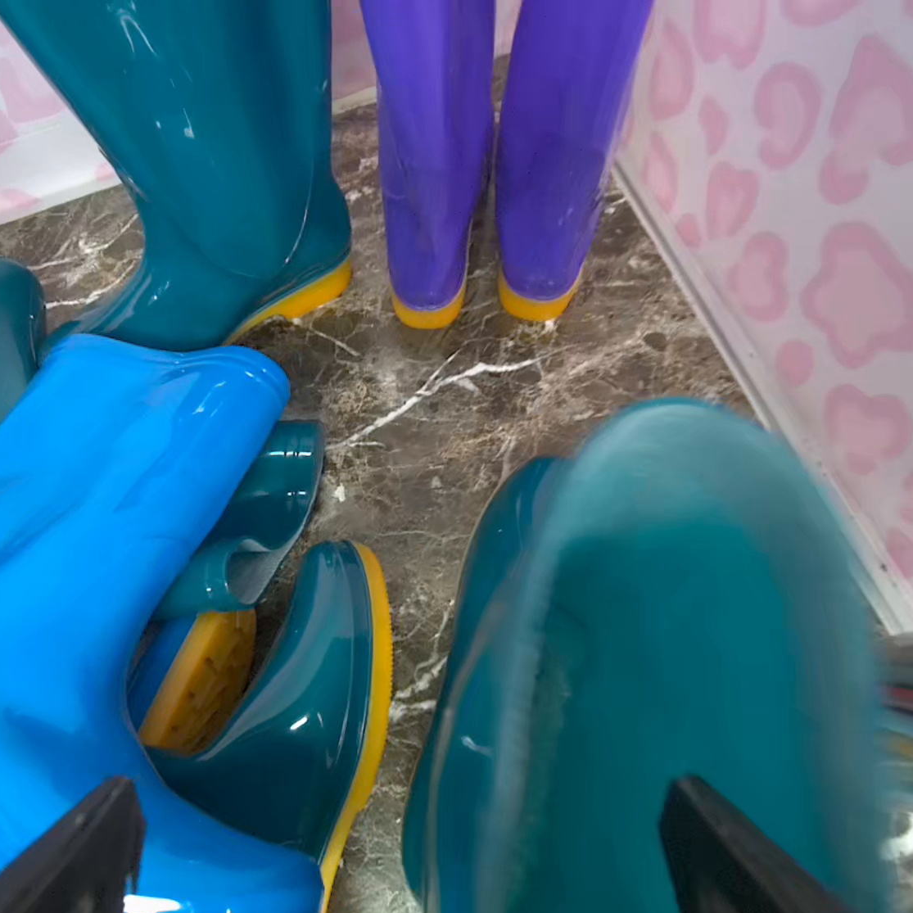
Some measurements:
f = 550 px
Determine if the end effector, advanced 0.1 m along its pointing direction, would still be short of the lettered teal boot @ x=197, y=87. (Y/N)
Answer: Y
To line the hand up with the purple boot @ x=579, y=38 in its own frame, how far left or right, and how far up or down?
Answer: Right 75 mm / up 145 mm
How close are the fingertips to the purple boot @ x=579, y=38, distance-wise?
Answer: 279 mm
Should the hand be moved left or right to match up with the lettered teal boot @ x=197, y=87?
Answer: Left
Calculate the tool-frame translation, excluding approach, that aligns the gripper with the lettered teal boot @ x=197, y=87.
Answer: Left 95 mm / up 132 mm
